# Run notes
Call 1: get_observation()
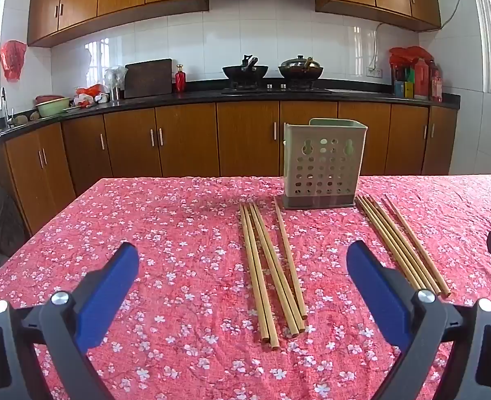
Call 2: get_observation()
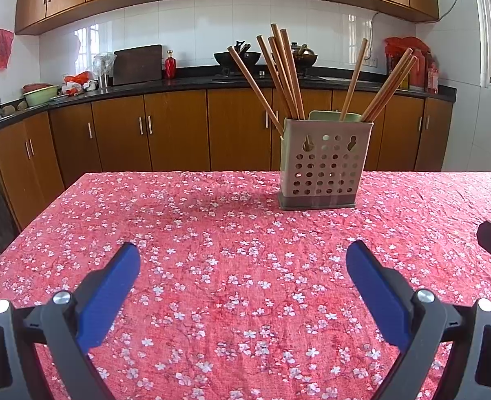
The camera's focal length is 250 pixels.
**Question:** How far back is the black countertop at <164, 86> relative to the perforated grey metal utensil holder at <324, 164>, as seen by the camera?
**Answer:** 94.9 cm

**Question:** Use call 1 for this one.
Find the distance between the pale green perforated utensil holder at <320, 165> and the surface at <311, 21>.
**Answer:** 194.2 cm

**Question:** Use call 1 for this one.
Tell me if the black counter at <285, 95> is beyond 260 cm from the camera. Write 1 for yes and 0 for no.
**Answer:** 0

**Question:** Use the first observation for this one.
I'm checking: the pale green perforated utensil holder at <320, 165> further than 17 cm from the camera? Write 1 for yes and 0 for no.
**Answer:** 1

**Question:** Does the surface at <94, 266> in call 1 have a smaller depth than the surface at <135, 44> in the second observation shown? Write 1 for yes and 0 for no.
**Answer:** 1

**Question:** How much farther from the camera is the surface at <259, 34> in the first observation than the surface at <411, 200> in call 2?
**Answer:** 129.6 cm

